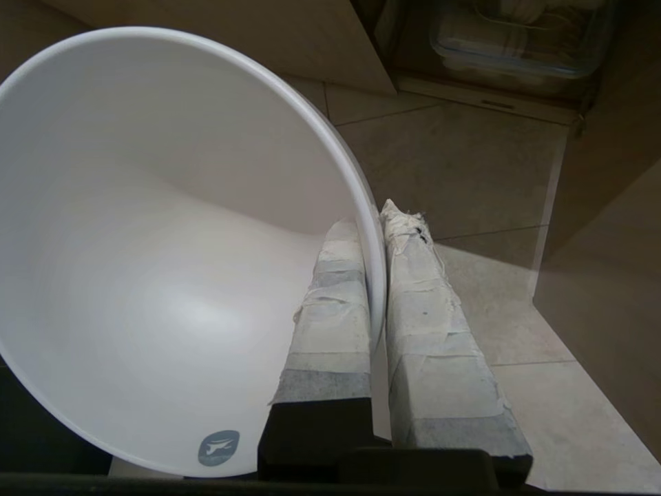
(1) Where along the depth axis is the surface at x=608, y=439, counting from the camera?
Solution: 42.2 inches
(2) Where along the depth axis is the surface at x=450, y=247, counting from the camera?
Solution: 44.5 inches
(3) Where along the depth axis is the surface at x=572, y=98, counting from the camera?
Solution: 35.9 inches
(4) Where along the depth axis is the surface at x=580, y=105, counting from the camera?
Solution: 35.8 inches
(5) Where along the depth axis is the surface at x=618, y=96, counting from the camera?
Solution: 26.2 inches
